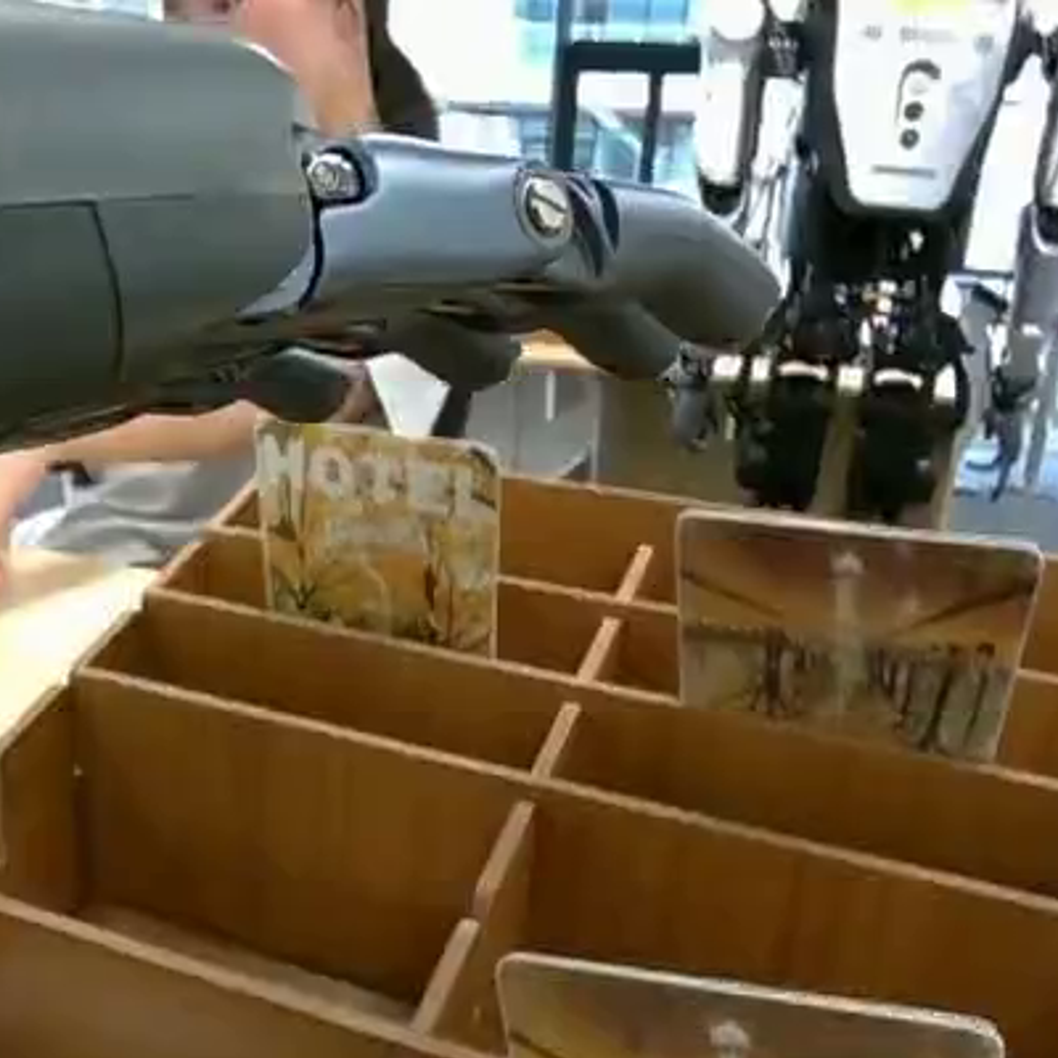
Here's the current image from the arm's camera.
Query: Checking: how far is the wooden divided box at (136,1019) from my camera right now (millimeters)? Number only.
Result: 173
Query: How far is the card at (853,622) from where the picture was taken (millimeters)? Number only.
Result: 181
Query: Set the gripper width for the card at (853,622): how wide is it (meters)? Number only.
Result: 0.052
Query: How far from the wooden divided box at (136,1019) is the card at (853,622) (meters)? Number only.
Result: 0.126
